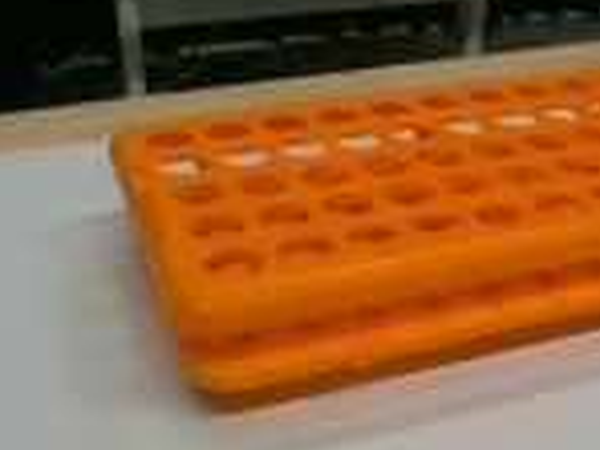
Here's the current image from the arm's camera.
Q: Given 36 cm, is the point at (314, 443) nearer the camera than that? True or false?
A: true
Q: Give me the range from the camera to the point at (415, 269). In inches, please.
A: about 10.7 in
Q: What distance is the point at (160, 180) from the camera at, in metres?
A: about 0.308 m
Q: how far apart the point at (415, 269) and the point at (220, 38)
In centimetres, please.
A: about 210.1 cm
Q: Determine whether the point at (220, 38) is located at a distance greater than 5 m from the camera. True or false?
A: false
